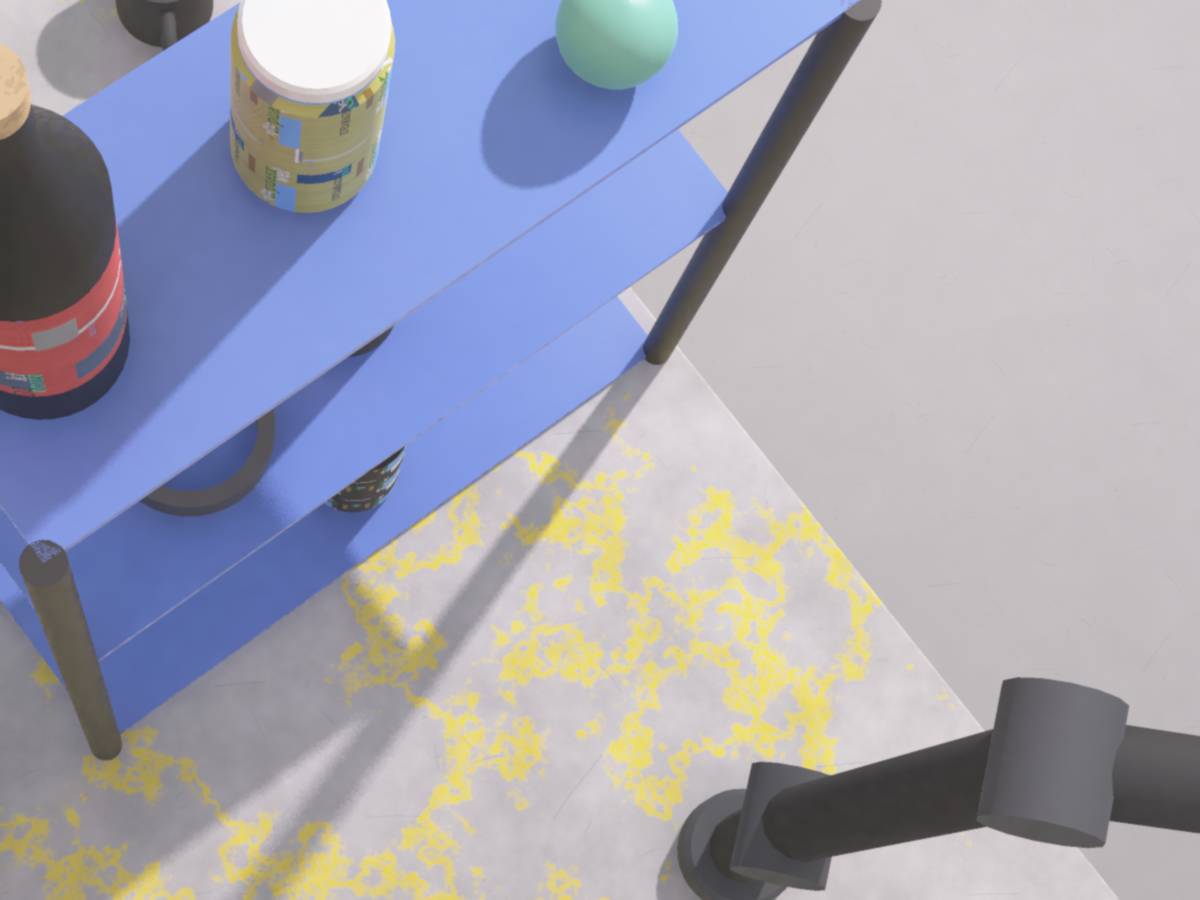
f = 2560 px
Operator: Give me the depth of the jar at (308, 97). (in feet) Number only.
Robot: 3.4
Operator: The jar at (308, 97) from the ball at (616, 39), distance? (in feet) Number only.
Robot: 0.6
Operator: Can you tell how far the mug at (163, 19) is from the camera? (in feet) Number only.
Robot: 5.8
Operator: Of the two, the ball at (616, 39) and point (442, 469), which is closest to the camera?
Robot: ball at (616, 39)
Operator: In terms of distance from the camera, does point (658, 793) exceed point (145, 305)? (Y/N)
Robot: Y
Operator: What's the camera's distance to point (184, 618)? (in feet) Number only.
Robot: 5.6
